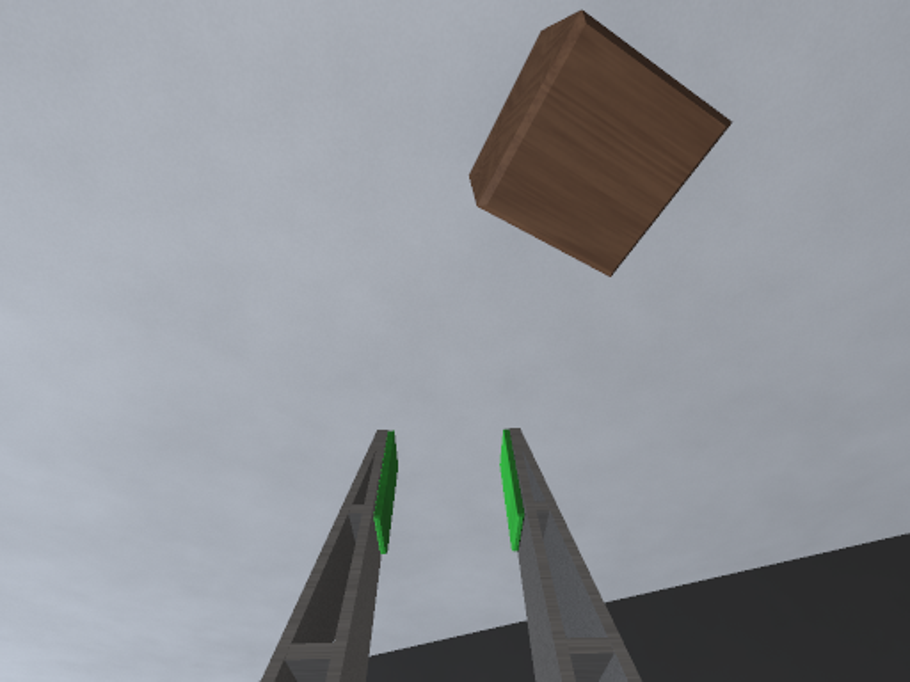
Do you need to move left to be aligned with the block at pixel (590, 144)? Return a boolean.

false

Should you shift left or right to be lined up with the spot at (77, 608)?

left

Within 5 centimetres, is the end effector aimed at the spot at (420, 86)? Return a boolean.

false

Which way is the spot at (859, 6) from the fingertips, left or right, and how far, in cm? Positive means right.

8.9

